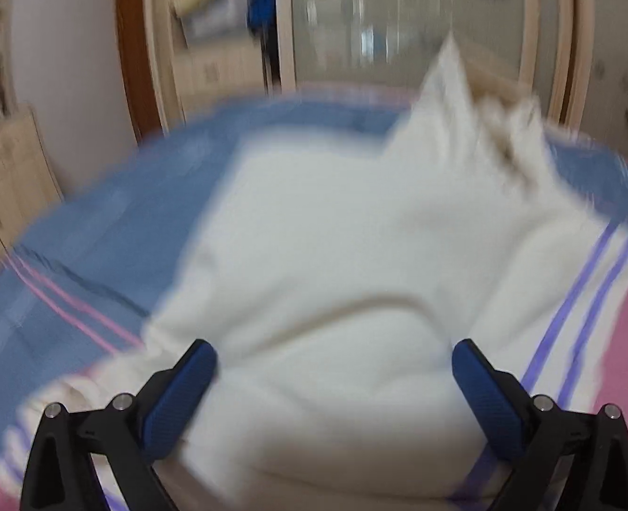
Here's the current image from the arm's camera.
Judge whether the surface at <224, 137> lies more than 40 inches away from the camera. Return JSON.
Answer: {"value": false}
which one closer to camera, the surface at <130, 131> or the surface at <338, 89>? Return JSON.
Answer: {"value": "surface at <338, 89>"}
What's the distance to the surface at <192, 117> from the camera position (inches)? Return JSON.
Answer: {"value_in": 26.2}
